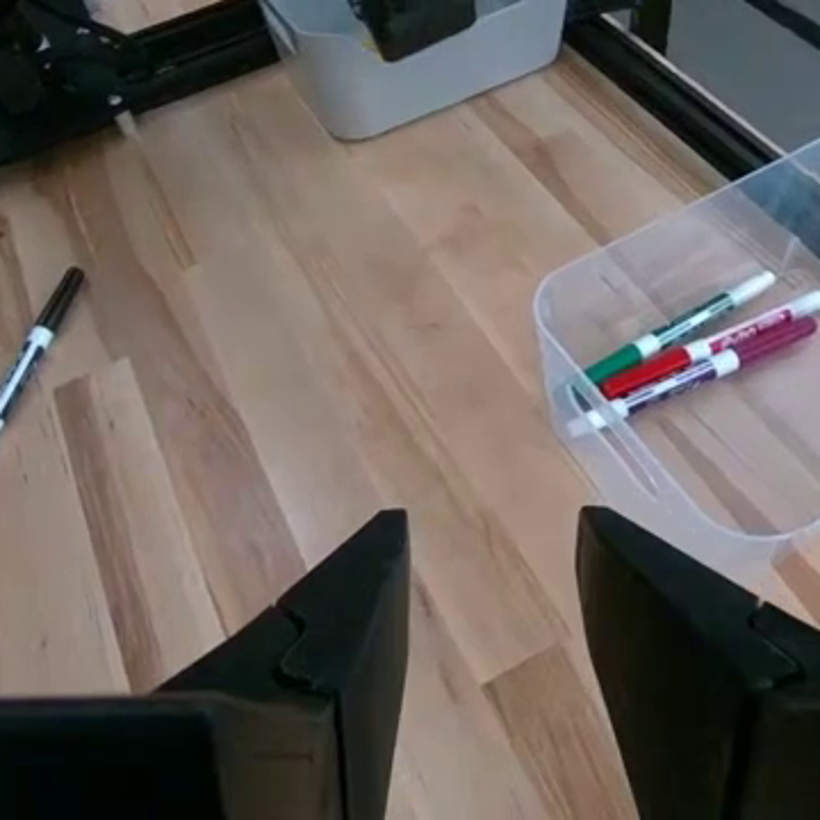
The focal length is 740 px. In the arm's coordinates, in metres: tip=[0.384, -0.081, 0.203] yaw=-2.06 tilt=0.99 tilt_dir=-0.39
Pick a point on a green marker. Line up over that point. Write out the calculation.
Green marker: at (661, 338)
Spot straight below the gripper: (541, 782)
Gap right in the image ≈ 0.076 m
Gap up in the image ≈ 0.197 m
Image right, in the arm's axes = (cos(yaw), sin(yaw)) = (cos(-2.06), sin(-2.06)) = (-0.470, -0.883)
Image up, in the arm's axes = (-sin(yaw), cos(yaw)) = (0.883, -0.470)
Move = gap right · image right + gap up · image up = 0.076 · (-0.470, -0.883) + 0.197 · (0.883, -0.470) = (0.138, -0.160) m
Target = tip + move = (0.384, -0.081) + (0.138, -0.160) = (0.522, -0.241) m
Length of the move = √(0.138² + (-0.160)²) = 0.211 m
Lined up before the move (within 0.02 m)? 0.211 ≥ 0.02, so no
